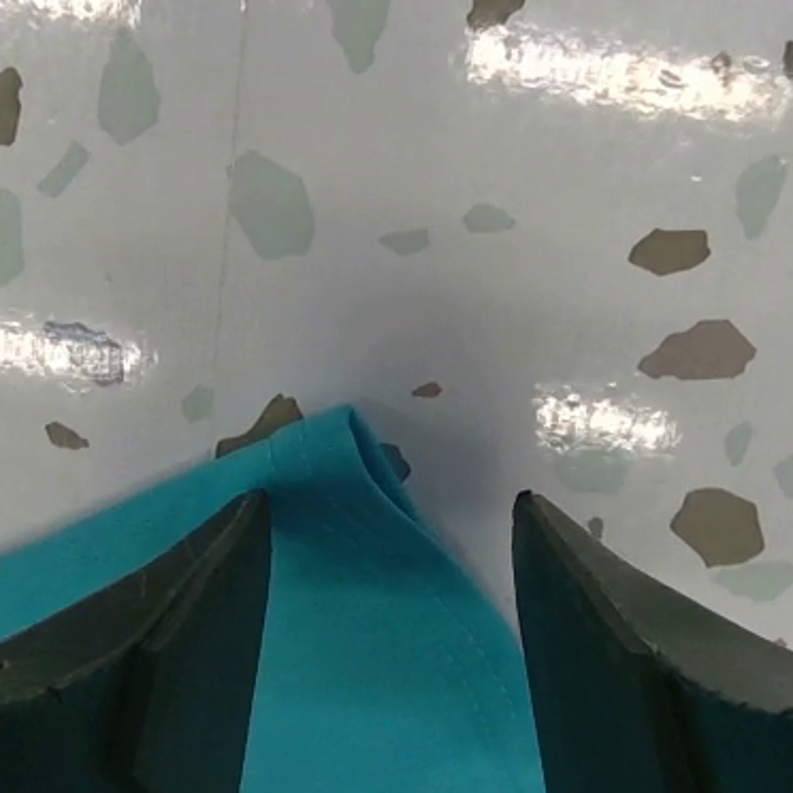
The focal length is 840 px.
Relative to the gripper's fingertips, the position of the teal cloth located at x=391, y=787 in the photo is lower.
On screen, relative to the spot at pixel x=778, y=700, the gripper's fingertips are higher.
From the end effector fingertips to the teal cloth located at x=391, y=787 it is 8.0 centimetres.
